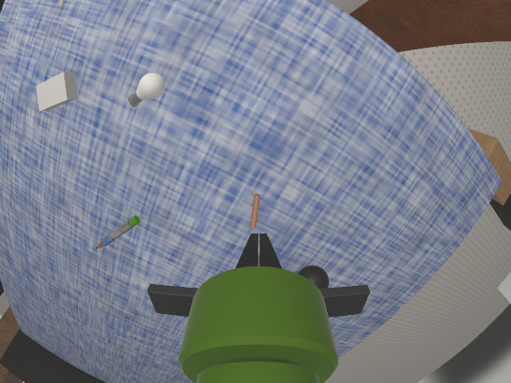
**Describe the move, relative to the hand, that would put the fingertips at pixel (x=41, y=122). Use centimetres. Round it.**
28 left, 9 up and 10 forward

**The block: offset from the fingertips, in the hand frame in centimetres? Round it.**
22 left, 12 up and 8 forward

**Distance from the end of the fingers to the driver bit, please. Use centimetres. Round it. Just the number.**
10

**Does the bulb lie on the left-hand or right-hand side of the gripper?**
left

**After going 13 cm forward, am I still short of the ball? Yes or no?**
No

**I'm trying to aim at the ball — tell me the sideways and up/down shift. Use centimetres. Round it.**
7 right and 11 down

